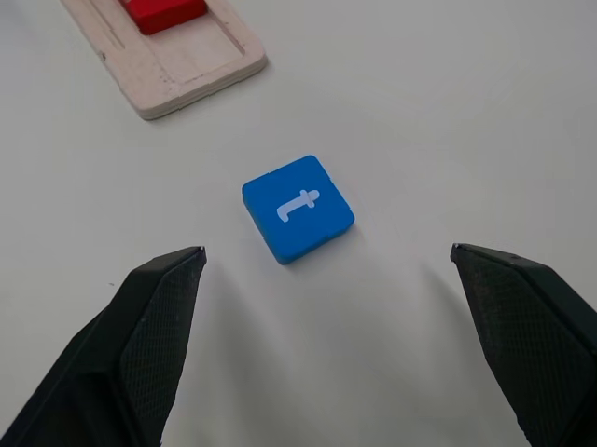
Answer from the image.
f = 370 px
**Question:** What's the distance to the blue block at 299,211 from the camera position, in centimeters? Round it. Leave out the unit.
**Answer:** 12

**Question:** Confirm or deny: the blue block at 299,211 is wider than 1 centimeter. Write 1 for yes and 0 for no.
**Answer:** 1

